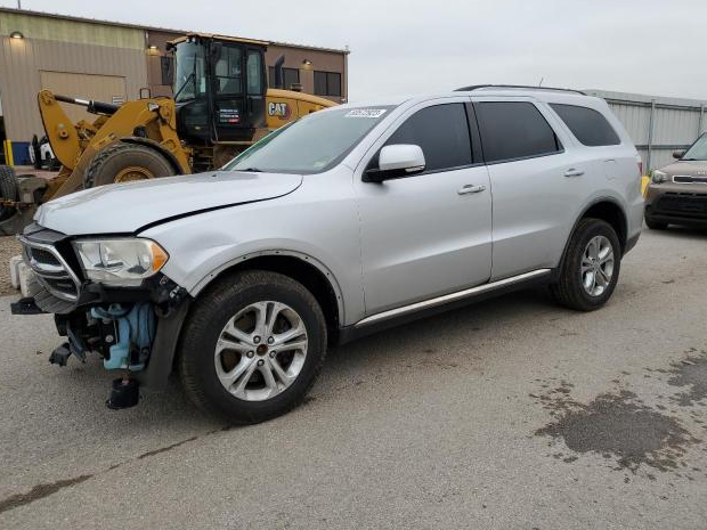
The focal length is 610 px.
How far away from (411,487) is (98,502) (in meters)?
1.37

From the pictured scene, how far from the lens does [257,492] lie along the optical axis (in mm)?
2719

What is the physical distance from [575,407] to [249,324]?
6.31 feet

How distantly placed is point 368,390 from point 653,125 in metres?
18.5

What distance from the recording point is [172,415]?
3472mm

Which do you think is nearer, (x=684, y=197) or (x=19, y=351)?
(x=19, y=351)

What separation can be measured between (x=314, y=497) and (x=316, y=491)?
45mm

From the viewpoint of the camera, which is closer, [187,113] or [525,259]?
[525,259]

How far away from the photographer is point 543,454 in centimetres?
302

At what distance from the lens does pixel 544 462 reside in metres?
2.94

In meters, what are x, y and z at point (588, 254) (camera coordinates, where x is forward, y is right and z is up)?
(5.27, 2.02, 0.09)

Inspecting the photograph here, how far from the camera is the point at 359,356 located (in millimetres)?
4398

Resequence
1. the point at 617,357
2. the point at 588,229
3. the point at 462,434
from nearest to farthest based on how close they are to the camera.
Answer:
the point at 462,434 < the point at 617,357 < the point at 588,229

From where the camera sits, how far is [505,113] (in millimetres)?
4723

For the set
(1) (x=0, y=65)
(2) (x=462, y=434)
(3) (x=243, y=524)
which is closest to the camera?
(3) (x=243, y=524)

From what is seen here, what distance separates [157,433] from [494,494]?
177cm

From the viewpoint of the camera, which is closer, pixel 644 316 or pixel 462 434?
pixel 462 434

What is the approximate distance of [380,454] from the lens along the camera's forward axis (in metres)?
3.03

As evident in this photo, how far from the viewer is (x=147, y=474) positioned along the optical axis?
9.42ft

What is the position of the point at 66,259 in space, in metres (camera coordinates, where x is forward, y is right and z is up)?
(3.08, -1.45, 0.03)

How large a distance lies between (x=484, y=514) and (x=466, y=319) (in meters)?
2.76

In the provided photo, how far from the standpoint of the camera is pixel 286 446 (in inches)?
123

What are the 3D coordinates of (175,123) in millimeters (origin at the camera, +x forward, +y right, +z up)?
(10446, -3048, 2415)
